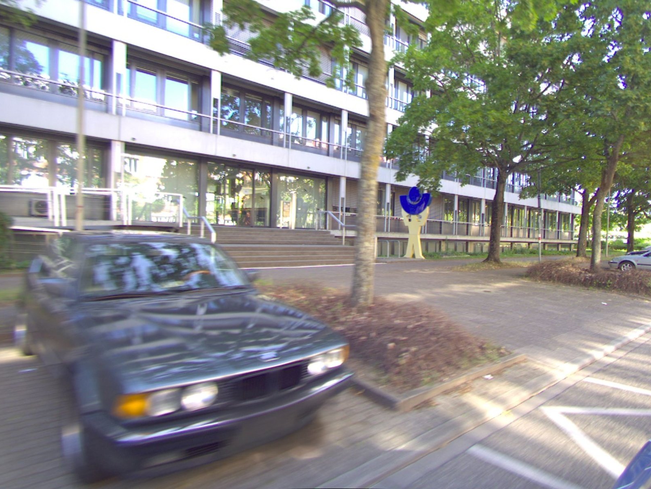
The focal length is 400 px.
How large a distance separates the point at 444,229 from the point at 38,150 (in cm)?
2487

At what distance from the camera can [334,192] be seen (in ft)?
76.5

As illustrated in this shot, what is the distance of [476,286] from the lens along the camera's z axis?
10.5m

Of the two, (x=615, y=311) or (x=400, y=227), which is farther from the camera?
(x=400, y=227)

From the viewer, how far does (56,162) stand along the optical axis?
15078 mm

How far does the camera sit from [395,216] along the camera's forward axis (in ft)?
88.4

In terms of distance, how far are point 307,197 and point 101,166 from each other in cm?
1029

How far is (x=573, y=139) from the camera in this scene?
41.3 feet

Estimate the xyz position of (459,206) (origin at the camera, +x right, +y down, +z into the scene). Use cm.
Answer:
(1122, -306, 3345)

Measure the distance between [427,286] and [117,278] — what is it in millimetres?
7404

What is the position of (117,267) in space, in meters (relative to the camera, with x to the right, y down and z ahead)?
(-2.58, 0.27, 5.10)

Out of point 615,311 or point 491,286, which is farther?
point 491,286

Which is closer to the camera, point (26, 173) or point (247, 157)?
point (26, 173)

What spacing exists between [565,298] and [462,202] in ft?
81.8

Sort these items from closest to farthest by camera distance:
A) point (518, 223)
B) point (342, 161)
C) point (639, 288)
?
point (639, 288) < point (342, 161) < point (518, 223)

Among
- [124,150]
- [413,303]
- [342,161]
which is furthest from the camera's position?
[342,161]

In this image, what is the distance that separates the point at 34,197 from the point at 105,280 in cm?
1346

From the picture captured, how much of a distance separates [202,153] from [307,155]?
5192 mm

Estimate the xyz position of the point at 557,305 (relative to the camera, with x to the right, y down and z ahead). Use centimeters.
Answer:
(496, 124, 849)

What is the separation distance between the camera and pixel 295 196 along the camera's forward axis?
2022cm

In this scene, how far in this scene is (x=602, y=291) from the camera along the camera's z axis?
1088 centimetres

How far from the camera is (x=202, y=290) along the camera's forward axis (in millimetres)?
3487

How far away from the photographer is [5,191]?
14.2m
